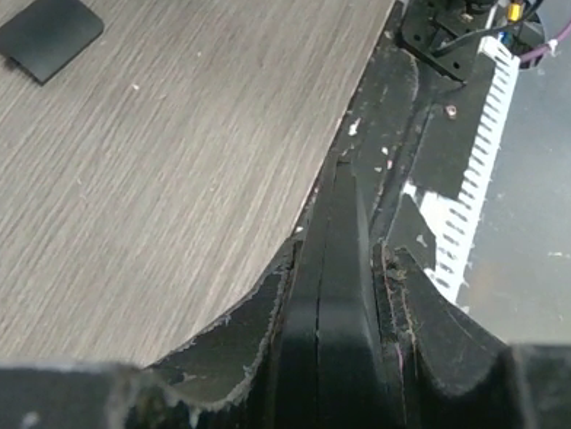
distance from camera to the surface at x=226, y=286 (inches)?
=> Maybe 15.1in.
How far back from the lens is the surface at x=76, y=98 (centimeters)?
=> That's 38.0cm.
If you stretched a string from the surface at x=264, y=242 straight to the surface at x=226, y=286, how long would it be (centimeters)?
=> I'd say 3.7cm.
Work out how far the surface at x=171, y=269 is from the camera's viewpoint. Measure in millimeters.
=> Looks like 375mm.
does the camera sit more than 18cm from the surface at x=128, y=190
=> yes
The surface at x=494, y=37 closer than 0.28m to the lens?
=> no
